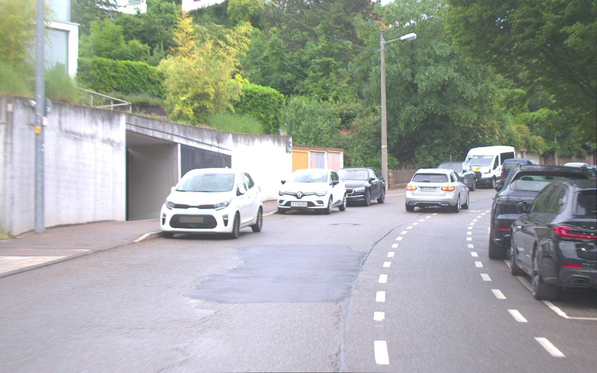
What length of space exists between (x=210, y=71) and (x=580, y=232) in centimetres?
3141

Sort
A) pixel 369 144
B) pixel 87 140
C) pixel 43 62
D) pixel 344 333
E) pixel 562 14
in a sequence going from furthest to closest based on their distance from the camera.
pixel 369 144, pixel 43 62, pixel 87 140, pixel 562 14, pixel 344 333

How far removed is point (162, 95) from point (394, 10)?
2725cm

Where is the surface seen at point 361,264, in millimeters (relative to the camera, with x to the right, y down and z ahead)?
(1047, 1313, 17260)

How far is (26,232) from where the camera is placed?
2158cm

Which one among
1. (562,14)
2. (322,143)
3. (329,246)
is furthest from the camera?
(322,143)

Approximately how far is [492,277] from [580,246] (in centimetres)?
424

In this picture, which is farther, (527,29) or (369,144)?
(369,144)

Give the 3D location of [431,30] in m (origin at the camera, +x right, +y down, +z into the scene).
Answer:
(9.14, -10.26, 72.33)

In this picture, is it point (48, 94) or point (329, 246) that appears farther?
point (48, 94)

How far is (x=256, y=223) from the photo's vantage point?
23.8m

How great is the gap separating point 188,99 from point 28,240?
2067 centimetres

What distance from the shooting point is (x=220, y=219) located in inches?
866

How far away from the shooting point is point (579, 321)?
11.5 metres

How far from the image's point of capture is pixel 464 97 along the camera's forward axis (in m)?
67.6

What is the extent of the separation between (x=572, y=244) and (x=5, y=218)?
43.7 feet

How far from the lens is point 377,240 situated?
2296cm

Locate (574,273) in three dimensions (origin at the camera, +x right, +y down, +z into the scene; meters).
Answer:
(3.08, 1.00, 11.80)

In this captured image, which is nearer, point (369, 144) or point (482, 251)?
point (482, 251)

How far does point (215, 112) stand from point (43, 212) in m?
19.7

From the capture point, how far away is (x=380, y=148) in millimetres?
70475

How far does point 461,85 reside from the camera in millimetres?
74400

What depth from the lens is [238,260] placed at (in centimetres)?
1792
